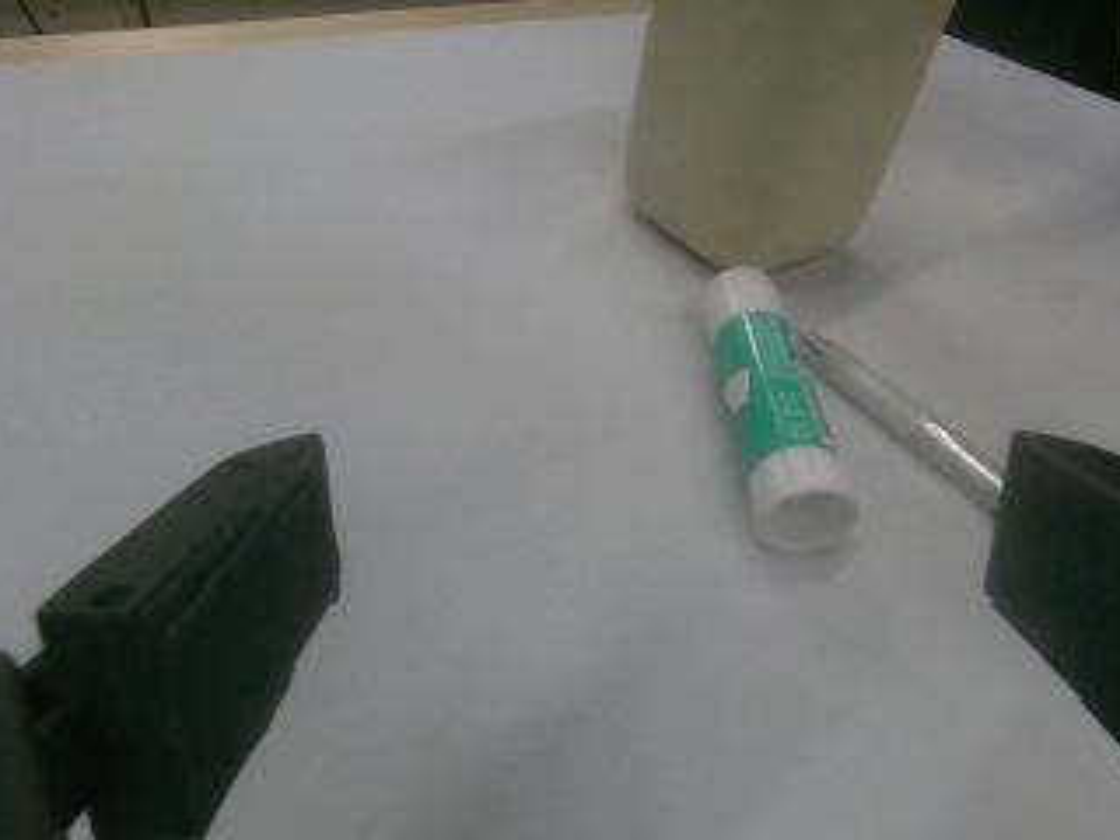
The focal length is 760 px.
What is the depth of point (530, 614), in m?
0.175
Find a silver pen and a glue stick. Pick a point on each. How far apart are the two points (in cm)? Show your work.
Silver pen: at (894, 411), depth ≈ 23.2 cm
Glue stick: at (803, 502), depth ≈ 18.3 cm
Offset in the image plane ≈ 4.7 cm
Depth offset = 23.2 − 18.3 = 4.9 cm
Total distance = √(offset in the image plane² + depth offset²) = √(4.7² + 4.9²) = 6.8 cm
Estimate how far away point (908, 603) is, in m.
0.191
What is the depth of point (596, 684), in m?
0.165
